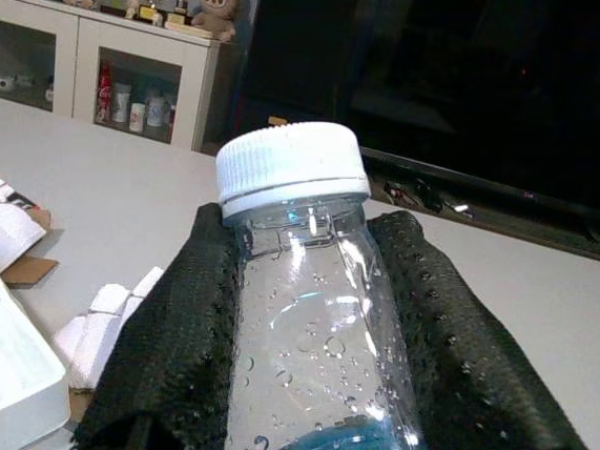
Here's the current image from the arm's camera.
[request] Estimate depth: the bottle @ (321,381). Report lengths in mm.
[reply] I'd say 75 millimetres.
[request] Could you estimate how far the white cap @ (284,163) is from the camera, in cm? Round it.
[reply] I'd estimate 8 centimetres.
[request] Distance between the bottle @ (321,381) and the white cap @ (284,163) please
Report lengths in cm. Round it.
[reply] ~4 centimetres
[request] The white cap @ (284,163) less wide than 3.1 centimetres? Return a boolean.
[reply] True
